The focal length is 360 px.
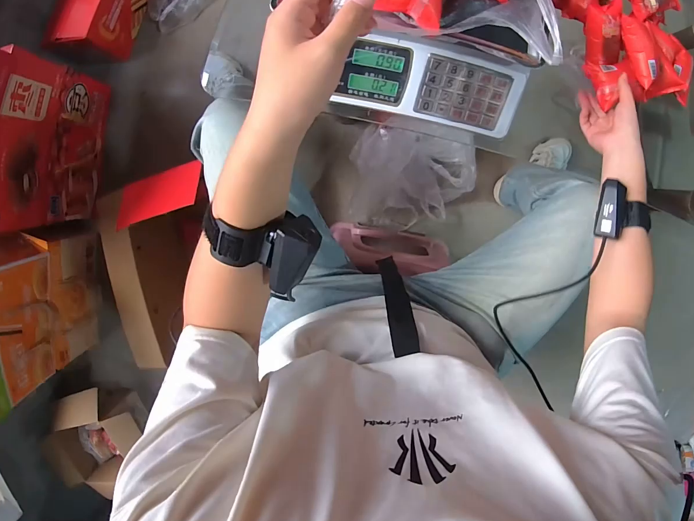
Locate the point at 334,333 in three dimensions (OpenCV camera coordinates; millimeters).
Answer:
(-16, 85, 418)

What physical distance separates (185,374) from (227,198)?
148 mm

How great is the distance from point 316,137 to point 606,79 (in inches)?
26.63

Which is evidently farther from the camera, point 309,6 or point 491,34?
point 491,34

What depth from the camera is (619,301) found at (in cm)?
32.4

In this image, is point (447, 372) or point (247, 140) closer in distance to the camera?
point (247, 140)

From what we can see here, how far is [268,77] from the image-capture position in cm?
21.3

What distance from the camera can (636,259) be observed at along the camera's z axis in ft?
1.044

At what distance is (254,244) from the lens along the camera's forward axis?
287mm

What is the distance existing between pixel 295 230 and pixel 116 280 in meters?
0.682

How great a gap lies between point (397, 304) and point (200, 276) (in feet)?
0.779

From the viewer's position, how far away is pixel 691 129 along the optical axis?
791 mm

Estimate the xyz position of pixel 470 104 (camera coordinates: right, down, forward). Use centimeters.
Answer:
(15.5, -20.3, 41.4)

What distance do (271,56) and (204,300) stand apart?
218mm

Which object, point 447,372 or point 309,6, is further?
point 447,372

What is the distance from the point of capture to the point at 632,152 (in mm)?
342

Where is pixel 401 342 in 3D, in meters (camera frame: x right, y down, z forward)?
(0.060, 0.093, 0.396)

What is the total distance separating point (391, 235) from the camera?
858 millimetres

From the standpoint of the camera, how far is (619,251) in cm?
33.0

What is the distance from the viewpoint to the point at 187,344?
296 mm

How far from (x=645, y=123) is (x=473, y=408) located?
1207 millimetres
